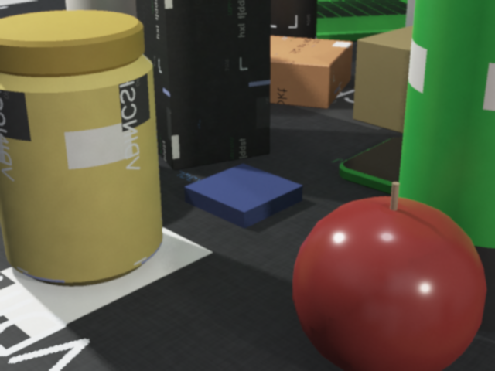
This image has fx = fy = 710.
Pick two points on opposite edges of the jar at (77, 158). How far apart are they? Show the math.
Actual size ≈ 13.1 cm
Endpoints: (68, 10), (85, 285)
Apparent size = sqrt((85 - 68)^2 + (285 - 10)^2) = 276 px
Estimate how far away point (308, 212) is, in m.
0.404
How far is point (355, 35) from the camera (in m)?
0.792
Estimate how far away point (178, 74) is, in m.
0.437
